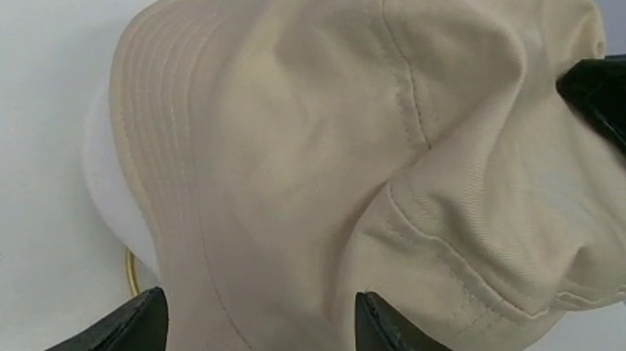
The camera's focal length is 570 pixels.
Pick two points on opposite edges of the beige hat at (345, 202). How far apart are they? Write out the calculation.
Actual size ≈ 17.5 cm
Endpoints: (157, 255), (595, 132)
Apparent size = √((595 − 157)² + (255 − 132)²) = 455 px
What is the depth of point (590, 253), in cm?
18.9
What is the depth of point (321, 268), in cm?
18.3
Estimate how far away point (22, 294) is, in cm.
33.3
